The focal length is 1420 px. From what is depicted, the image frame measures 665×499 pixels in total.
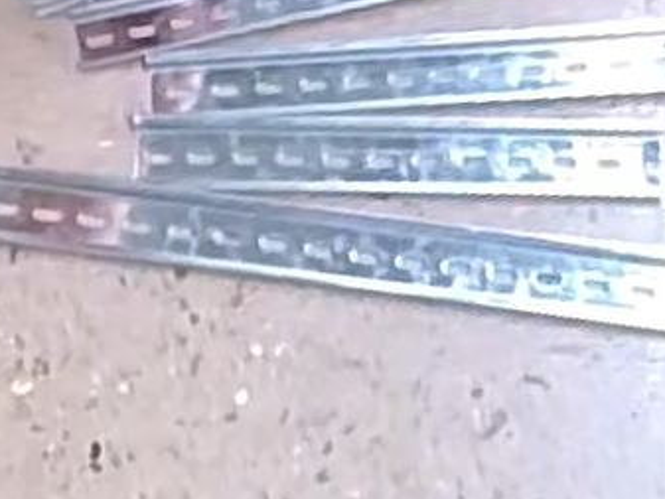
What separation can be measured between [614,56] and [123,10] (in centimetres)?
22.7

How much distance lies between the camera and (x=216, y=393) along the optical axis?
0.599 metres

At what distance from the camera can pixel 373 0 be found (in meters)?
0.651

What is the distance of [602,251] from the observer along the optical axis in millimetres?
606

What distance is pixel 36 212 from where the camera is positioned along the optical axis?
626 mm

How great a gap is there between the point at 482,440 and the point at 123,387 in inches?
5.95

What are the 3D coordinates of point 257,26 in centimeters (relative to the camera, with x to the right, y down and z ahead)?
(-3.4, -10.2, 64.8)

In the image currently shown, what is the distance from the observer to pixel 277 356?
0.603 m

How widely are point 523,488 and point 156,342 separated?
16.5 centimetres

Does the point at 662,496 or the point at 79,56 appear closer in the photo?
the point at 662,496

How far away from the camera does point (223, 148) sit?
63.2cm

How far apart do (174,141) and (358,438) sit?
0.513 ft

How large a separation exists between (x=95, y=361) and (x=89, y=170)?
0.286ft

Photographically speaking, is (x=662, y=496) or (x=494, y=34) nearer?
(x=662, y=496)

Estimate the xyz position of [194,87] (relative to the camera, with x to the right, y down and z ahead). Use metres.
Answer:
(-0.062, -0.073, 0.640)

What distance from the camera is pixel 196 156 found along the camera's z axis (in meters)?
0.632

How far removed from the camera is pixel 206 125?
0.636 meters

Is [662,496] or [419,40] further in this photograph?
[419,40]

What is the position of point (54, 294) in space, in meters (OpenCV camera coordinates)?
(-0.118, 0.019, 0.615)

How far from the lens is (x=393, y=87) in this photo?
0.636m

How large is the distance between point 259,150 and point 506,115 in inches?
4.39
